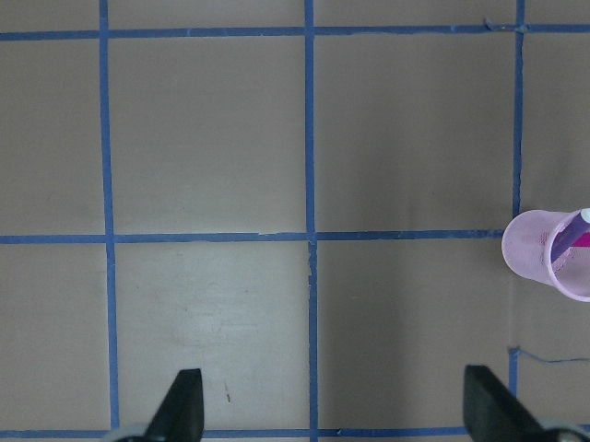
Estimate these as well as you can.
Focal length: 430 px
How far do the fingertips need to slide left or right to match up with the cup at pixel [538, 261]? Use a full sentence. The left/right displacement of the cup at pixel [538, 261] relative to the tool tip is 22.8 centimetres right.
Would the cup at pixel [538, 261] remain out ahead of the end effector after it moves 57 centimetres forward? no
